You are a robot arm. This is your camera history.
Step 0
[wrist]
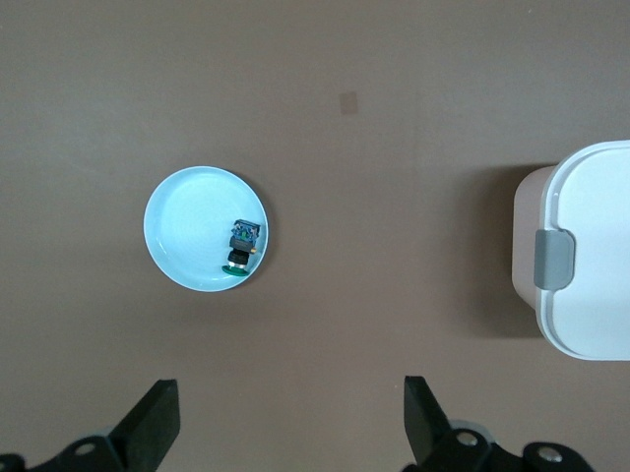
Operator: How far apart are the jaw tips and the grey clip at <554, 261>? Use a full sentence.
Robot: The distance from the fingertips to the grey clip at <554, 261> is 13.8 inches.
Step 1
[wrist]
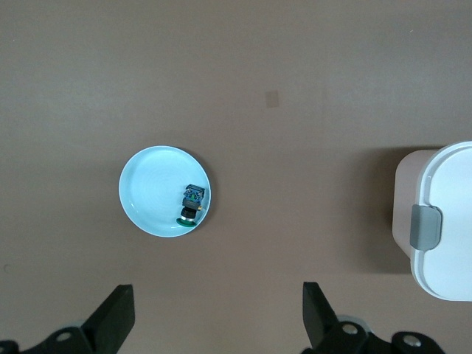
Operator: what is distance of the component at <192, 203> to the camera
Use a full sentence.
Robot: From the viewpoint of this photo, the component at <192, 203> is 21.6 inches away.
